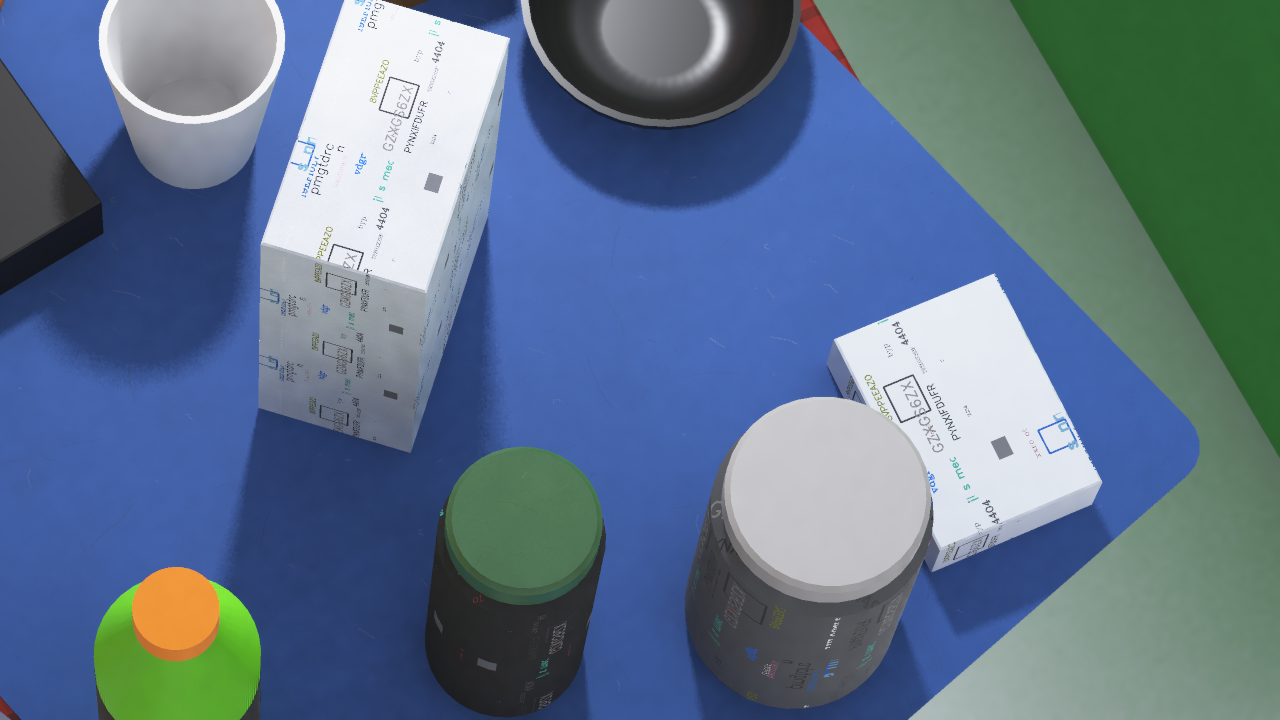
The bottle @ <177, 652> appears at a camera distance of 1.73 meters.
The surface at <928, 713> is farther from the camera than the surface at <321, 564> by 0.68 meters.
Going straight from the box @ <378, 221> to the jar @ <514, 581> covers 0.14 meters.
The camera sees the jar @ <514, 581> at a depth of 1.77 meters.
